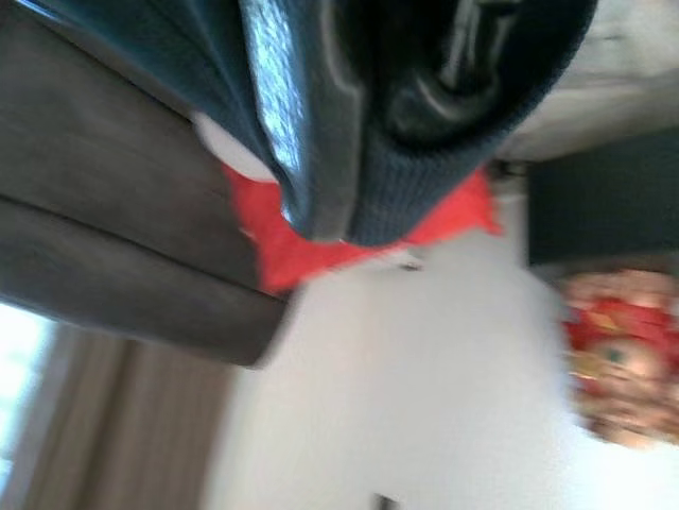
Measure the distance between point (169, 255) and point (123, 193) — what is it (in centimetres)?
17.1

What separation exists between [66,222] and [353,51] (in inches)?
39.82

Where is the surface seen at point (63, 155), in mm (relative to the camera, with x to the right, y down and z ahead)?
(-565, -220, 866)

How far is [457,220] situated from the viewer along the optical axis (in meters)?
0.837

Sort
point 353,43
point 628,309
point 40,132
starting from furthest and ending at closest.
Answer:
point 628,309
point 40,132
point 353,43

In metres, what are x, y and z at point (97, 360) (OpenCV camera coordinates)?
(-0.671, 0.272, 1.176)

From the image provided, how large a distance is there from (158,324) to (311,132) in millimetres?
1076

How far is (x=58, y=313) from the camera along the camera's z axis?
0.952m

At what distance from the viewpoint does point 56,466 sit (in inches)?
46.65

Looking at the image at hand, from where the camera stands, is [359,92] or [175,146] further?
[175,146]

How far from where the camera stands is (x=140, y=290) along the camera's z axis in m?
0.988

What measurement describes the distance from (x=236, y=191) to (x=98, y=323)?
17.58 inches

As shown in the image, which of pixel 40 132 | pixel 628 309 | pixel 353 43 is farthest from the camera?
pixel 628 309

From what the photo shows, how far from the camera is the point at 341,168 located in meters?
0.083

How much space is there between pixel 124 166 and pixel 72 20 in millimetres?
934

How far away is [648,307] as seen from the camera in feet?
3.516

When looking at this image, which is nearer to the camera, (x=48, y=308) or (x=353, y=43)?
(x=353, y=43)

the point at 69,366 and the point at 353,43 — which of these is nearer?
the point at 353,43

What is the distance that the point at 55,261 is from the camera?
89.6 cm

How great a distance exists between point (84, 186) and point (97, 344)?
0.498 metres

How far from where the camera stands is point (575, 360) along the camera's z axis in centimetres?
114.3

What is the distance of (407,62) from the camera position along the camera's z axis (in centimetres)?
7.0

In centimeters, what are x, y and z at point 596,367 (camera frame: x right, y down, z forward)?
(67.9, 27.4, 110.6)
